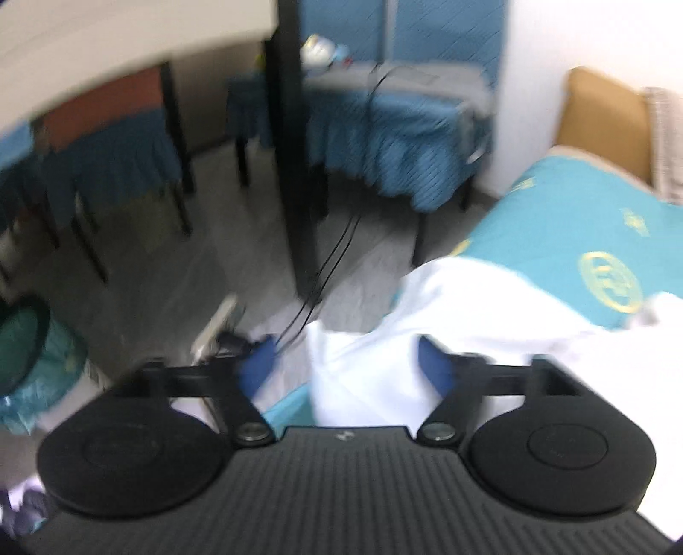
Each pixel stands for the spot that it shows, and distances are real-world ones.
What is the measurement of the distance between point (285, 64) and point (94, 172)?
58.1 cm

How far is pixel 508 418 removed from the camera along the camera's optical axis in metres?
0.06

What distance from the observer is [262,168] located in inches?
46.81

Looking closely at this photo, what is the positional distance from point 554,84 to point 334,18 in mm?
766

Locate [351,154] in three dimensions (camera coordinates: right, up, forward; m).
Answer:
(0.013, 0.276, 0.763)

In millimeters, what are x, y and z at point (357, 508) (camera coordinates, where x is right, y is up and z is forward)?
(2, -36, 37)

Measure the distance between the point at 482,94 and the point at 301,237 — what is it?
1.745 feet

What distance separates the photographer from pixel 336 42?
939mm

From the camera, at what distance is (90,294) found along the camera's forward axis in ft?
2.42

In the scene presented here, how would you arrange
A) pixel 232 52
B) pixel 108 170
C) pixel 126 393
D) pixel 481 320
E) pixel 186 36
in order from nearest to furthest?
pixel 126 393 → pixel 481 320 → pixel 186 36 → pixel 108 170 → pixel 232 52

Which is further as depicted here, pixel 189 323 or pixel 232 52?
pixel 232 52

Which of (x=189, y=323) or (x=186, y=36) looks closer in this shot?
(x=186, y=36)

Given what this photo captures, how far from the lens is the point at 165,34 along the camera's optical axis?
23.4 cm

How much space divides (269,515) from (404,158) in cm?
73.2

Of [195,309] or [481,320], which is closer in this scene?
[481,320]

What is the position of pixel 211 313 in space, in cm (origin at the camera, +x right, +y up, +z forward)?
(-32.5, -11.6, 71.0)

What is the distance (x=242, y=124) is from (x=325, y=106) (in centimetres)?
40.0

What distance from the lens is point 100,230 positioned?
3.145ft

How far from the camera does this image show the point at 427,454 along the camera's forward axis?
49 millimetres

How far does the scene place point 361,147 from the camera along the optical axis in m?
0.73

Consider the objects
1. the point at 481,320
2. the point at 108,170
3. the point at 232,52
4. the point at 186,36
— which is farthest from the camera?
the point at 232,52

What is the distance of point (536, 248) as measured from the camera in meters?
0.28

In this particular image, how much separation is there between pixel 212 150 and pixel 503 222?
4.604 feet
